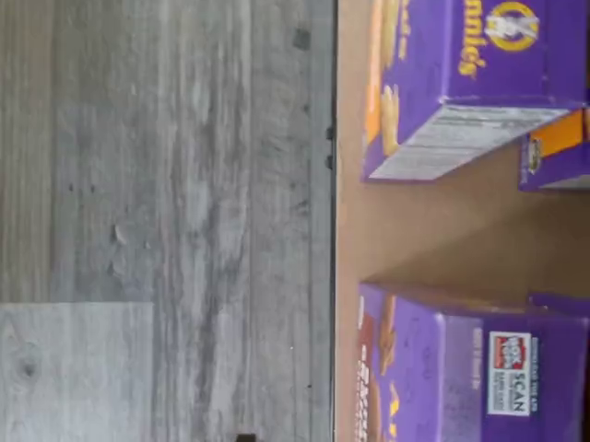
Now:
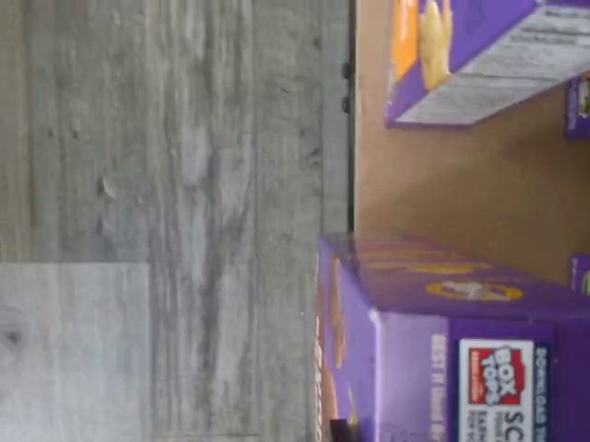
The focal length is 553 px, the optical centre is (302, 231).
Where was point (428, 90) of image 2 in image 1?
[387, 155]
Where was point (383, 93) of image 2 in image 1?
[359, 154]
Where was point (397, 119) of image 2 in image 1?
[370, 175]
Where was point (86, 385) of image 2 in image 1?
[93, 413]
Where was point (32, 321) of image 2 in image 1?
[47, 354]
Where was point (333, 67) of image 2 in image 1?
[319, 129]
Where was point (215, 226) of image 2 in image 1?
[214, 269]
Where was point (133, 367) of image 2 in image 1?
[136, 397]
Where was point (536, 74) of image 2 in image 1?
[465, 145]
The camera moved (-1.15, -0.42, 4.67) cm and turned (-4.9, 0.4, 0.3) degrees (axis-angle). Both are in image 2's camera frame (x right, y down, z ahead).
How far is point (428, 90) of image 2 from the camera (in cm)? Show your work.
Match in image 1: (387, 155)
Lens distortion: small
Without the rotation = (387, 155) rotated by (4.9, -0.4, -0.3) degrees = (384, 106)
Disparity in x = 384 − 428 = -44 px
Pixels from centre = 384 − 302 = 82 px
Depth = (focal length × move right − pixels from centre × move ahead) / disparity = (553 × (-1.15) − 82 × 4.67) / (-44) = (-635.95 − 382.94) / (-44) = -1018.89 / (-44) = 23.2 cm
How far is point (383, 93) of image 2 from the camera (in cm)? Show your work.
Match in image 1: (359, 154)
Lens distortion: small
Without the rotation = (359, 154) rotated by (4.9, -0.4, -0.3) degrees = (355, 105)
Disparity in x = 355 − 383 = -28 px
Pixels from centre = 355 − 302 = 53 px
Depth = (focal length × move right − pixels from centre × move ahead) / disparity = (553 × (-1.15) − 53 × 4.67) / (-28) = (-635.95 − 247.51) / (-28) = -883.46 / (-28) = 31.6 cm
